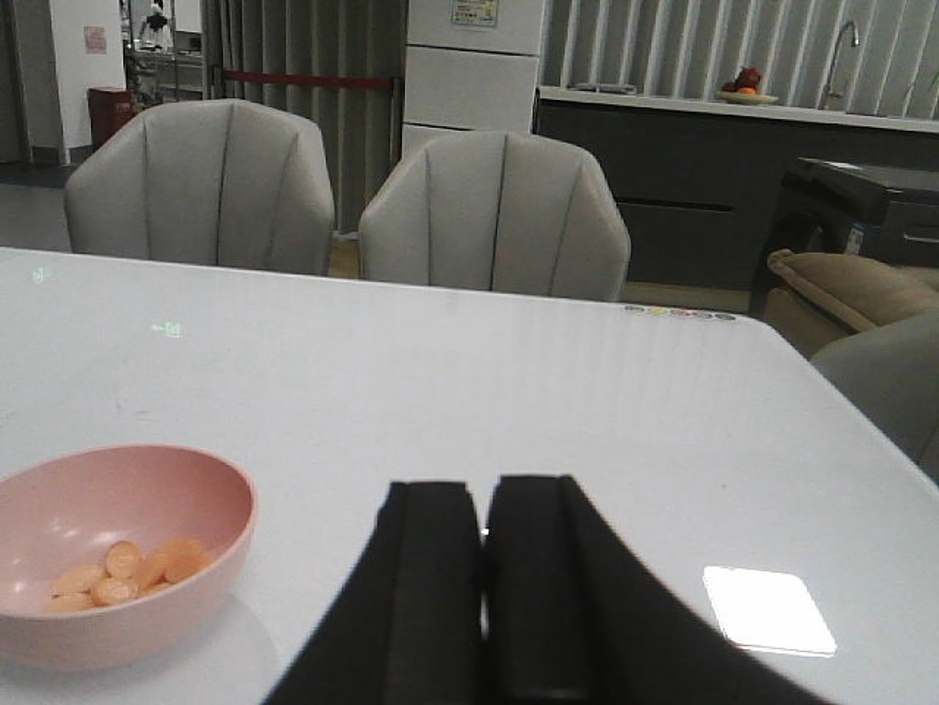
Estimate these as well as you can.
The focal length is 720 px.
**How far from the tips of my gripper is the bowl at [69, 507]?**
32.6 cm.

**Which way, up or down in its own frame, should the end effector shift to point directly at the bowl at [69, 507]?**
Down.

